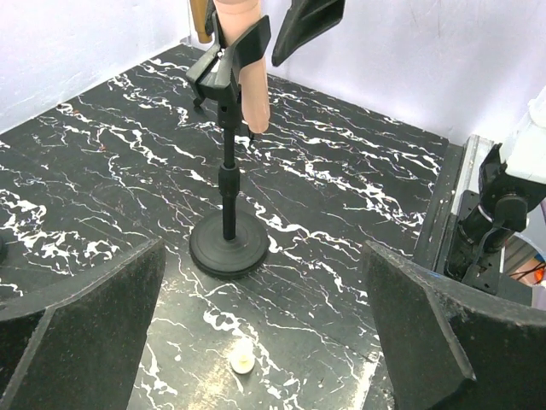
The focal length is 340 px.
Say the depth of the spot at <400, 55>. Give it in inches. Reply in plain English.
Along the camera's viewing axis, the spot at <400, 55> is 25.9 in out.
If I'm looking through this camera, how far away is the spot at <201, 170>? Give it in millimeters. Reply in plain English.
The spot at <201, 170> appears at a camera distance of 566 mm.
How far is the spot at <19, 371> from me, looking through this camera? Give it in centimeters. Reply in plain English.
The spot at <19, 371> sits 6.3 cm from the camera.
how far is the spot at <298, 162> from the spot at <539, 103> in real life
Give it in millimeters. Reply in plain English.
The vector from the spot at <539, 103> to the spot at <298, 162> has a length of 342 mm.
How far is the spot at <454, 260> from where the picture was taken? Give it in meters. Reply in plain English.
The spot at <454, 260> sits 0.484 m from the camera.
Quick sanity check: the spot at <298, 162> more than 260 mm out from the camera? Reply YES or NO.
YES
